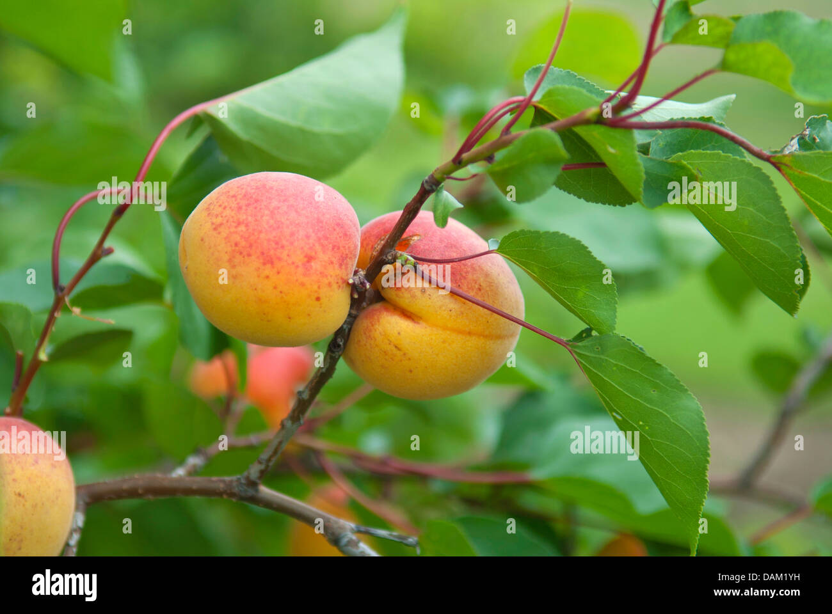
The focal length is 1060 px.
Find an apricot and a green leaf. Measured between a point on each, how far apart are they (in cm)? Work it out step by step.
Apricot: at (433, 316), depth ≈ 27.6 cm
Green leaf: at (653, 421), depth ≈ 27.3 cm
Offset across the image ≈ 6.3 cm
Depth offset = 27.6 - 27.3 = 0.3 cm
Distance = sqrt(offset across the image^2 + depth offset^2) = sqrt(6.3^2 + 0.3^2) = 6.3 cm
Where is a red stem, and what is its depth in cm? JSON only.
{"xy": [93, 254], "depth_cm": 30.9}
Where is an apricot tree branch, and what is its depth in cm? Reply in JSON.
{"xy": [235, 492], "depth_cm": 29.6}
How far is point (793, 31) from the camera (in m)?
0.241
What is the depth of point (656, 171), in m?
0.265
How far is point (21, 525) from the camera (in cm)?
27.8
